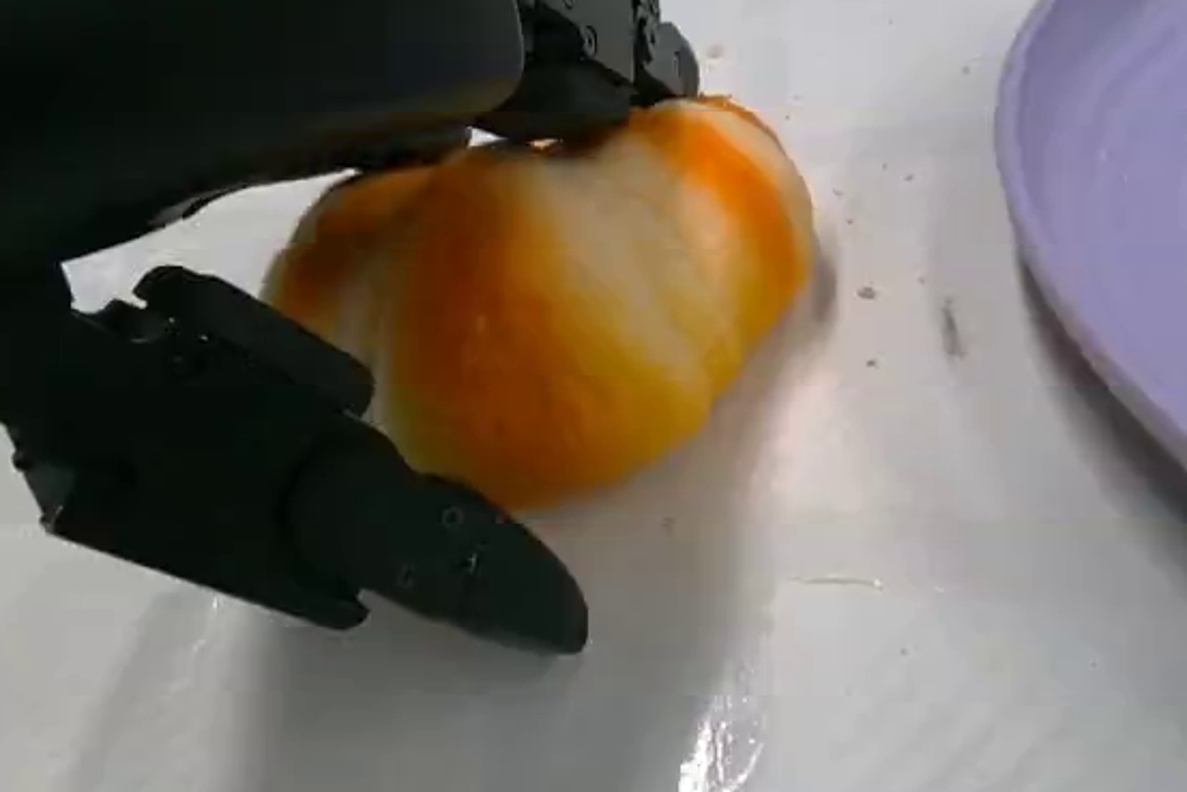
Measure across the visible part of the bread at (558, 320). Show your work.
Actual span ≈ 5.8 cm
Opposite edges: (508, 146), (606, 486)
Span in the image = √((606 - 508)² + (486 - 146)²) = 354 px
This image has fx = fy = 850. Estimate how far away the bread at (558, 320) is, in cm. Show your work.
Depth = focal length × actual span / span in the image = 850 × 5.8 / 354 = 13.9 cm
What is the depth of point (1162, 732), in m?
0.10
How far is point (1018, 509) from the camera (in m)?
0.13
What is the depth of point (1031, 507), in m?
0.13
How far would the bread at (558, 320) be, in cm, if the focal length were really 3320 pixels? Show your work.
Depth = focal length × actual span / span in the image = 3320 × 5.8 / 354 = 54.4 cm
